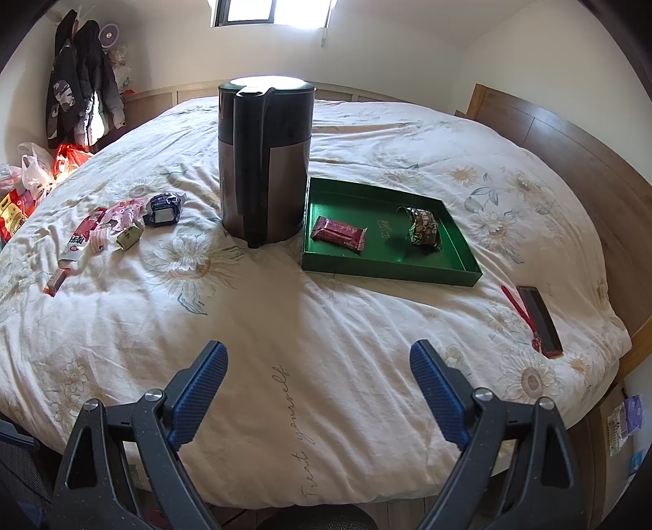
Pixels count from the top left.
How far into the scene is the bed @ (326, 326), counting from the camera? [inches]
10.5 in

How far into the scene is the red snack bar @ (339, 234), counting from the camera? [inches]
15.7 in

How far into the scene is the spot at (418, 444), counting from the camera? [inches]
7.7 in

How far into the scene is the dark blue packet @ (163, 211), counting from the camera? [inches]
13.7 in

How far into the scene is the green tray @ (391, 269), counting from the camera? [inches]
13.9 in

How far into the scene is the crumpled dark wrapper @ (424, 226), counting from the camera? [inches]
15.8 in

